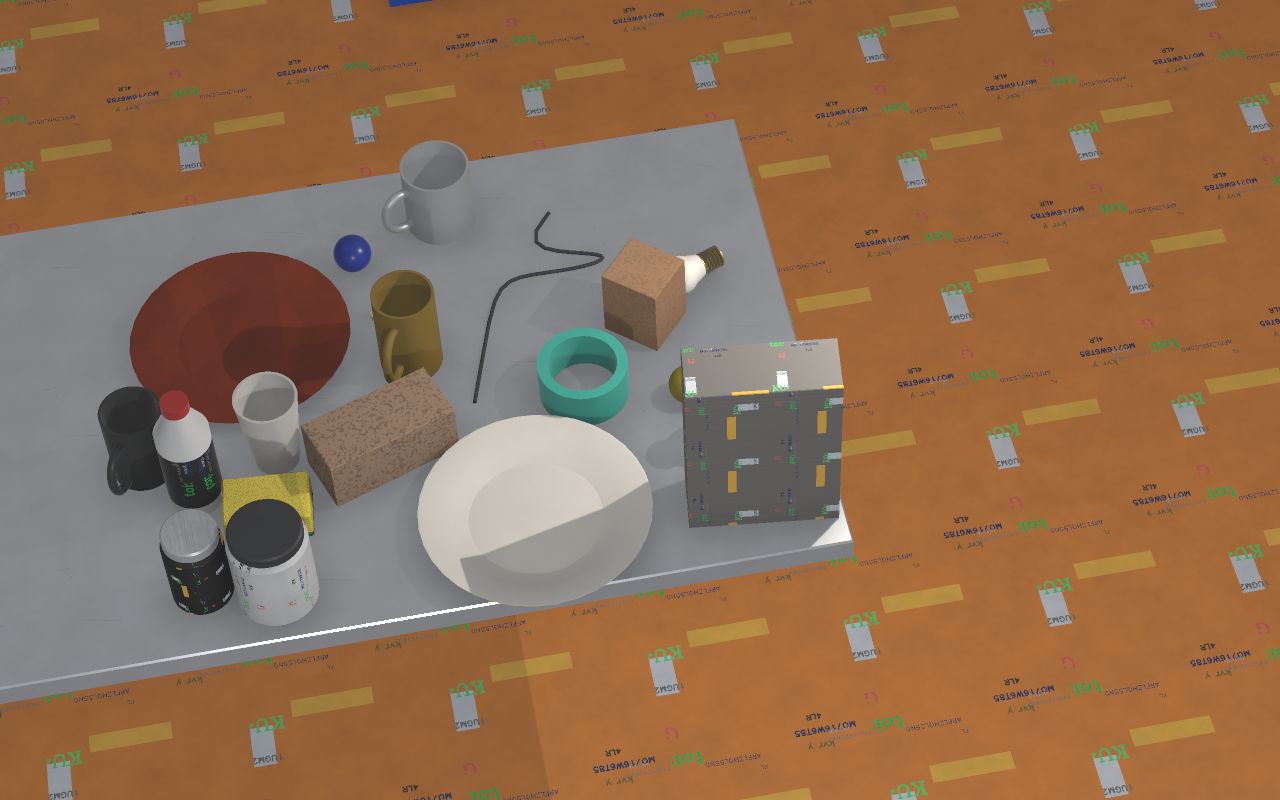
- Tell me the distance from the camera to the mug seen at (434, 194). Use m. Leave out the unit.
= 3.33
- Between the jar seen at (196, 562) and the cup seen at (269, 420), how far is it in m? Leave out the unit.
= 0.18
- Given the jar seen at (196, 562) and the spot at (1065, 557), return the one closer to the camera.
= jar seen at (196, 562)
- Can you tell if the ball seen at (352, 253) is more than 7 m away from the camera?
= Nope.
- distance camera the cup seen at (269, 420)
Use m. Leave out the unit.
= 3.11
- More than 6 m between the camera and the spot at (311, 549)?
= Nope.
- Estimate the depth separation of the spot at (1225, 21) relative to the spot at (277, 461). Use m. Leave out the unit.
= 1.67
